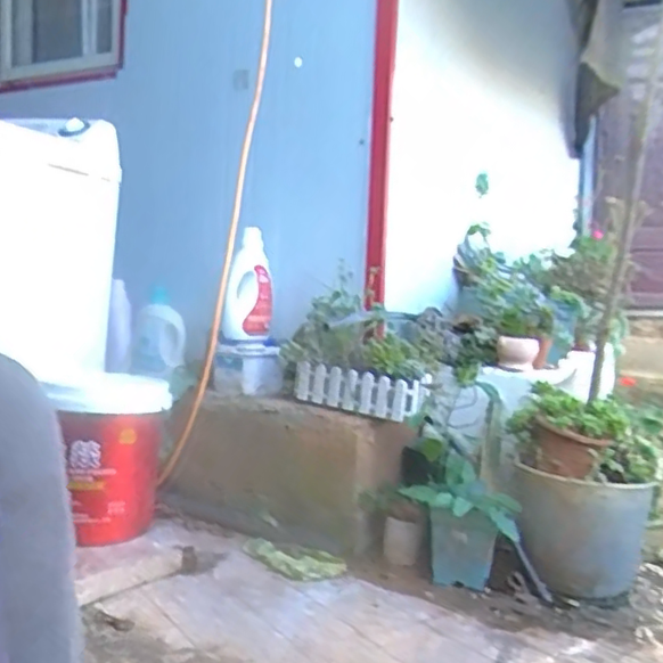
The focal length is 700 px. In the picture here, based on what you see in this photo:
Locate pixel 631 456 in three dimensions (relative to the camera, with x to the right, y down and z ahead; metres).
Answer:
(0.632, 0.263, 1.472)

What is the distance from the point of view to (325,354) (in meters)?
1.608

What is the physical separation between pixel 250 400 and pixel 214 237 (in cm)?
47.2

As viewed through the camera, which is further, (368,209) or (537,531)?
(368,209)

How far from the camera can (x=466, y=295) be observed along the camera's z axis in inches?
86.12

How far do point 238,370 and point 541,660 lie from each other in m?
0.910

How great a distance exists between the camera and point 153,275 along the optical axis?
200.5 centimetres

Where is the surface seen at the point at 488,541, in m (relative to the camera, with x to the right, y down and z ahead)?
(0.316, 0.424, 1.411)

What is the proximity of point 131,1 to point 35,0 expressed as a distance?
1.448 ft

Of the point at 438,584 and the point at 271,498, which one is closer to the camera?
the point at 438,584

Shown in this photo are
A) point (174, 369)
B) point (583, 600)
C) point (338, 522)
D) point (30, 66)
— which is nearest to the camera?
point (583, 600)

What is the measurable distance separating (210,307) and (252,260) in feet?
0.633

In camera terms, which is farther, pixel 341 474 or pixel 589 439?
pixel 341 474

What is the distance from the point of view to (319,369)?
1.584 metres

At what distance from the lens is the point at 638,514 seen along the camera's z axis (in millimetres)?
1486

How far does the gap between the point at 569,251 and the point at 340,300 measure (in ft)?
3.926

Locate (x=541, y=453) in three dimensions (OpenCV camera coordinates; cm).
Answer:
(43.7, 25.4, 145.2)

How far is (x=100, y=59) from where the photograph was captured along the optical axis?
6.715 ft

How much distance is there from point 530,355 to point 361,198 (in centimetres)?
54.7

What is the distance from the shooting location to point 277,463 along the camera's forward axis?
161.6 centimetres

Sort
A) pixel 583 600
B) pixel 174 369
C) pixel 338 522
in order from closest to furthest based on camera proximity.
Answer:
pixel 583 600 → pixel 338 522 → pixel 174 369

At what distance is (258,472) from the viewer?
163.9cm

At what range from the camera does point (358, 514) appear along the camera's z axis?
5.108 feet
